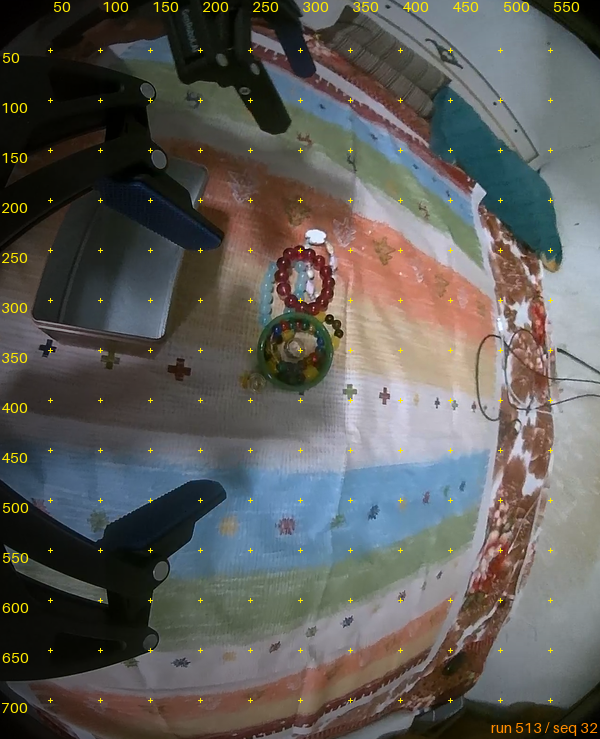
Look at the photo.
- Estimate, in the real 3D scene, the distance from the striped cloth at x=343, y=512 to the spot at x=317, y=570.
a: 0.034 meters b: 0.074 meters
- b
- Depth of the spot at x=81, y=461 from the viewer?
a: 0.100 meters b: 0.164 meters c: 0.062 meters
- b
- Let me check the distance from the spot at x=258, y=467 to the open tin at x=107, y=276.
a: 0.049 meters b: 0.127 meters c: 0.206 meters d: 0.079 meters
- c
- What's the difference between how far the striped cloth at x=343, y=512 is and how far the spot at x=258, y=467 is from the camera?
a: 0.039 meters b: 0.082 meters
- a
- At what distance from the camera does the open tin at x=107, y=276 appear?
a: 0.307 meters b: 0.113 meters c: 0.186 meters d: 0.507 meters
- c
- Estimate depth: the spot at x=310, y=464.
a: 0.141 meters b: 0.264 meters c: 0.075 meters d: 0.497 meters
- b
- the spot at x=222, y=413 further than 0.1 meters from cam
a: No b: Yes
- b
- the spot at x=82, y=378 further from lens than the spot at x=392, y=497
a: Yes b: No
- b
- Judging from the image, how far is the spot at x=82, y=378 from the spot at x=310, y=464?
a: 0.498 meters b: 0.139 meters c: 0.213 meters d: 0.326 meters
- c
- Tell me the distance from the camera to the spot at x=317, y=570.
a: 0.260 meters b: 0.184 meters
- a
